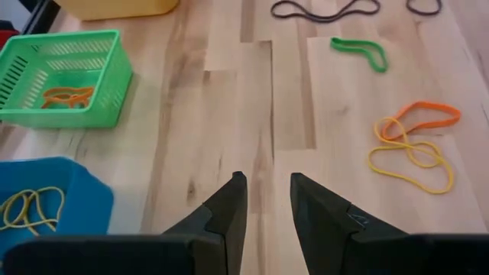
Compute the lateral displacement of the green basket at pixel (x=70, y=59) from the center of the fingertips. Give it in inches.
Something like 9.6 inches to the left.
lateral offset of the blue basket at pixel (x=34, y=174) from the gripper fingers in inches?
It's 8.5 inches to the left.
How much reach is still needed along the approach axis to get level with the blue basket at pixel (x=34, y=174) in inches?
4.5 inches ahead.
